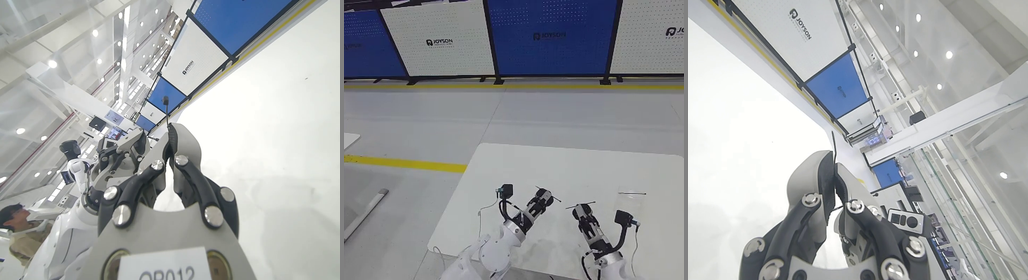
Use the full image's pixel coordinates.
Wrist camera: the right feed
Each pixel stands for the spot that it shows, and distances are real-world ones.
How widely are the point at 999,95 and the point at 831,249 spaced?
14.299ft

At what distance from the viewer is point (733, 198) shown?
193 mm

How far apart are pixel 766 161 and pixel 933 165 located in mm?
6044

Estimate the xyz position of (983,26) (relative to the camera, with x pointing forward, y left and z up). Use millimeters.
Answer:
(3692, -2336, 2129)

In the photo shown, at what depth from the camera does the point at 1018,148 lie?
3912 millimetres

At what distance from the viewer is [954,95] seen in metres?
4.791

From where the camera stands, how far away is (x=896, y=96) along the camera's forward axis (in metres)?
5.582

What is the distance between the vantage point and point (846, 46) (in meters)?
2.372

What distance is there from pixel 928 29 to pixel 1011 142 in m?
3.353

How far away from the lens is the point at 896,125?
5.401 m

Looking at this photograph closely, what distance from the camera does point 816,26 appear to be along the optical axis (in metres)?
2.042

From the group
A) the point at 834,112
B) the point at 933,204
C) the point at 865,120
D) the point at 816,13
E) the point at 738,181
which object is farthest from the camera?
the point at 933,204

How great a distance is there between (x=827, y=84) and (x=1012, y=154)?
4.387m

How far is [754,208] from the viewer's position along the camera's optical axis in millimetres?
215

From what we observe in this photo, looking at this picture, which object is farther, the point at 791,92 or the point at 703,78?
the point at 791,92

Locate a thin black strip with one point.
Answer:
(833,144)

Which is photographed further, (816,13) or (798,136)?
(816,13)

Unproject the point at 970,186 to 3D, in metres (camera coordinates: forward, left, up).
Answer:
(5.153, -3.306, -1.425)
